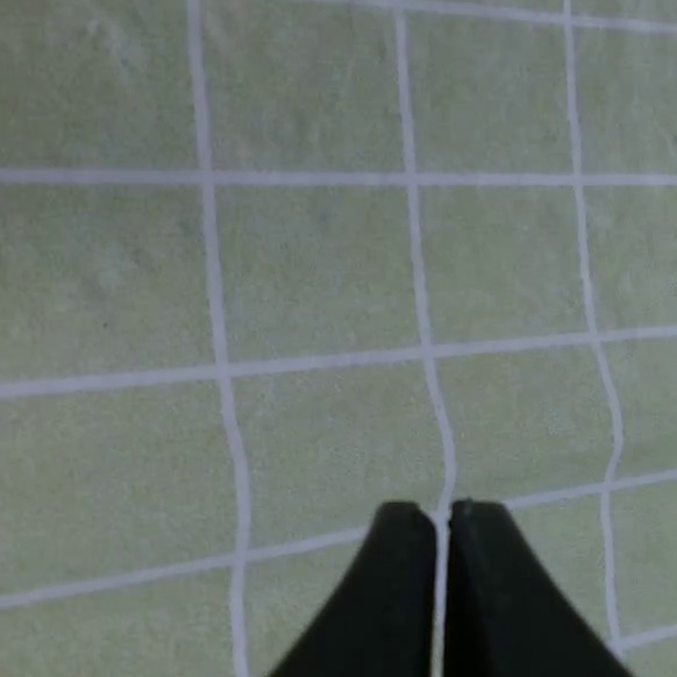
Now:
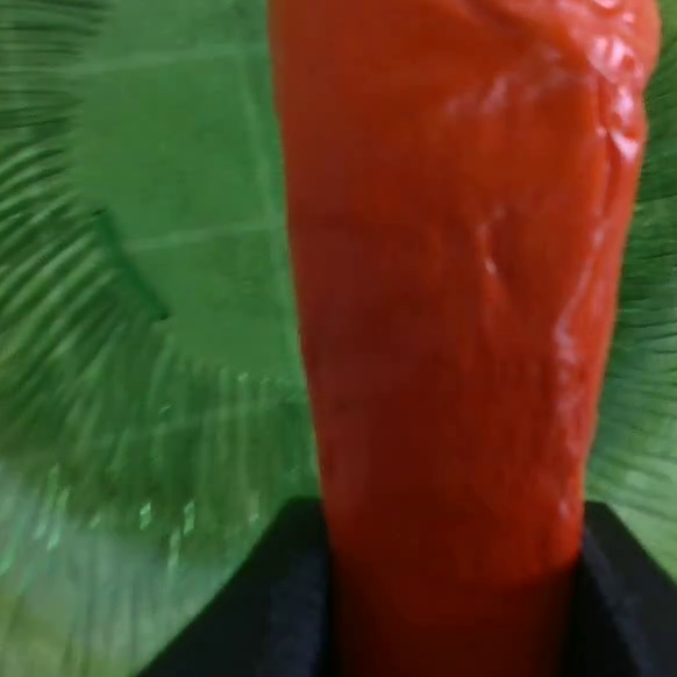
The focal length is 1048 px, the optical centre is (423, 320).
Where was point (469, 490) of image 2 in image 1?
moved
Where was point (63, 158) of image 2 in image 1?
out of view
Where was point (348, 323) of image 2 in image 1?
moved
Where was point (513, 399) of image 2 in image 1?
moved
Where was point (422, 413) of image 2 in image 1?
moved
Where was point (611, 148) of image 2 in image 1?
moved
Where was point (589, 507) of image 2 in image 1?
on the gripper
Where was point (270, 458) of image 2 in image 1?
out of view
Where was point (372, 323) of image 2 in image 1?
moved
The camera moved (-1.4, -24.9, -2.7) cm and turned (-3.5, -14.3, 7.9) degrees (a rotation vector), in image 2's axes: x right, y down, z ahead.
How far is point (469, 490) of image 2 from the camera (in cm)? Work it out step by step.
In image 1: it moved, so can't triangulate
Estimated depth ≈ 8.7 cm
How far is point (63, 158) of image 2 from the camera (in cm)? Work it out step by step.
In image 1: out of view, so can't triangulate
Estimated depth ≈ 22.2 cm
